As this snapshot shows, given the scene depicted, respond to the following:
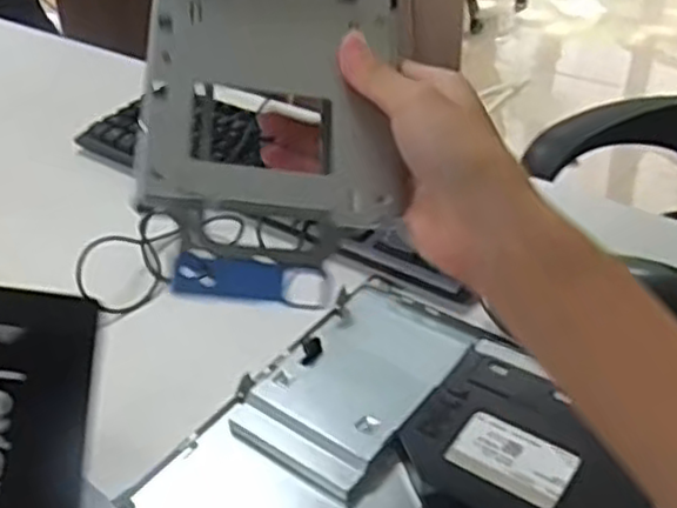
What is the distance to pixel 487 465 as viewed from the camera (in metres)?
0.482

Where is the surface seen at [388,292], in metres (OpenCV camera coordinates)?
(0.035, 0.028, 0.623)

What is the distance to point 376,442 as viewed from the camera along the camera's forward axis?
1.606ft

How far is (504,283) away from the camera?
1.228ft

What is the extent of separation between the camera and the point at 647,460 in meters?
0.360

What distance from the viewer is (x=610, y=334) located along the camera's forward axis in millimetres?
360

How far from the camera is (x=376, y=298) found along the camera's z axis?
2.024 ft

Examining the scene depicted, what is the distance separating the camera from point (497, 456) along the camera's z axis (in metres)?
0.485

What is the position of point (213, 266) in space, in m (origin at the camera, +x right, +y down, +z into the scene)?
(-0.063, 0.006, 0.397)

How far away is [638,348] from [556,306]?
36 mm

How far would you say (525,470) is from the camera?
1.564ft

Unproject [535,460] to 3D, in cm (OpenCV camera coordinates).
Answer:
(10.9, 11.6, 48.2)

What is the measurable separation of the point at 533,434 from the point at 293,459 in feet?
0.463

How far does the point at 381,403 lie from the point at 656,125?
864 mm

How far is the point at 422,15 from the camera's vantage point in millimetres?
2473

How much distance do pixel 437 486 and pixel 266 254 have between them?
17.4 cm
